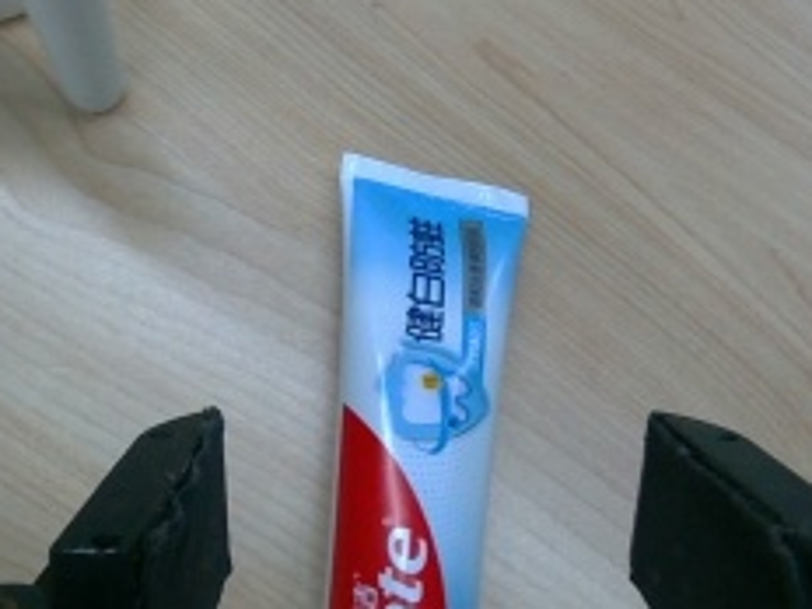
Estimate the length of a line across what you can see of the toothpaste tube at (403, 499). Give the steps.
Physical span ≈ 3.7 cm
Edges: (337, 495), (484, 505)
Span in pixels = √((484 − 337)² + (505 − 495)²) = 147 px
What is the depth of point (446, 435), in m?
0.19
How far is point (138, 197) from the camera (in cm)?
22.1
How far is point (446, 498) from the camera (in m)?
0.19
